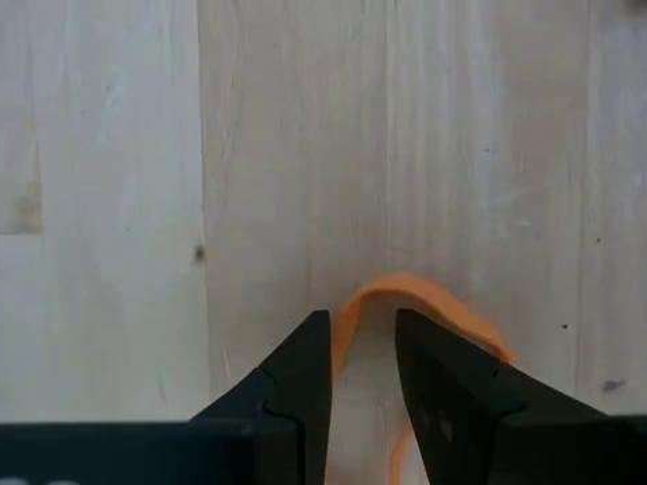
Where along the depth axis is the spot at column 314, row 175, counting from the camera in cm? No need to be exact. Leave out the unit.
11

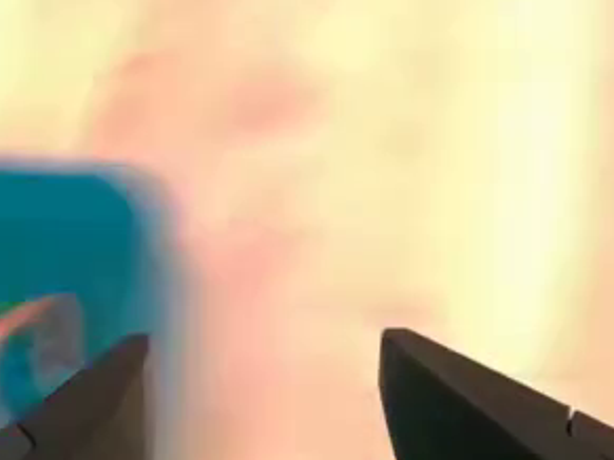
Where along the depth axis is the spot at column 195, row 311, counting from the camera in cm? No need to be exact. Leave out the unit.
26

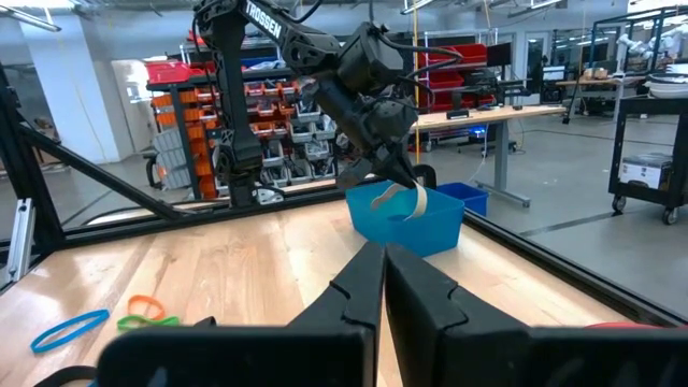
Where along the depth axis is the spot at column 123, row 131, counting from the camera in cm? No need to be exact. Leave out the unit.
486

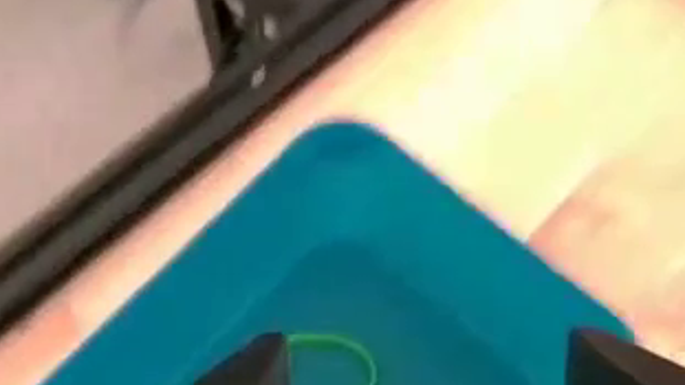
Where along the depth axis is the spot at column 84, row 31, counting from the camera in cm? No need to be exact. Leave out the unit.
135

